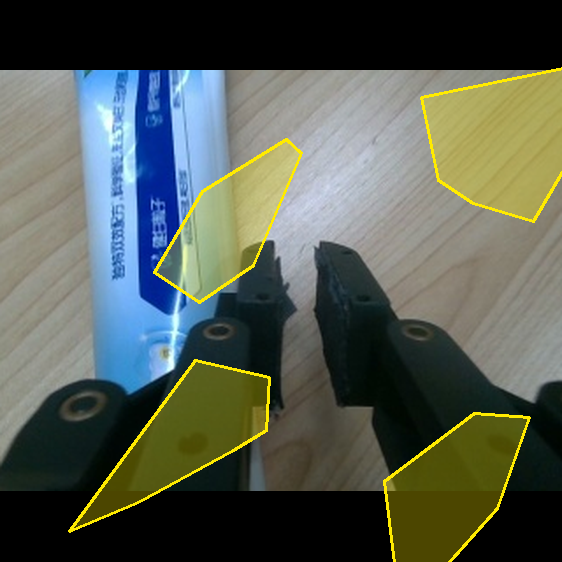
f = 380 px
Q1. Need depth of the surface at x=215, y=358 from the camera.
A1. Approx. 6.7 centimetres.

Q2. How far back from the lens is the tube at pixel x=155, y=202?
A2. Approx. 10.4 centimetres.

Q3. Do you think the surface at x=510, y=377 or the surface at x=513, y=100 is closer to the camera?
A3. The surface at x=510, y=377.

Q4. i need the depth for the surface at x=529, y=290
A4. Approx. 12.6 centimetres.

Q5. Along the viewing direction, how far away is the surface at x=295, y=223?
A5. Approx. 13.0 centimetres.

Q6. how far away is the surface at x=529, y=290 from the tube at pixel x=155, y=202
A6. Approx. 12.1 centimetres.

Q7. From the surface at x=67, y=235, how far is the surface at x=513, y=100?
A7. Approx. 17.0 centimetres.

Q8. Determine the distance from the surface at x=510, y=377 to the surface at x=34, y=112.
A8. Approx. 18.9 centimetres.

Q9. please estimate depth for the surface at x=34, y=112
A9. Approx. 14.0 centimetres.

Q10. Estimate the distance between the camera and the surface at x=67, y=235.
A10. Approx. 12.8 centimetres.

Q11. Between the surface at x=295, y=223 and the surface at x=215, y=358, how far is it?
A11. Approx. 7.4 centimetres.

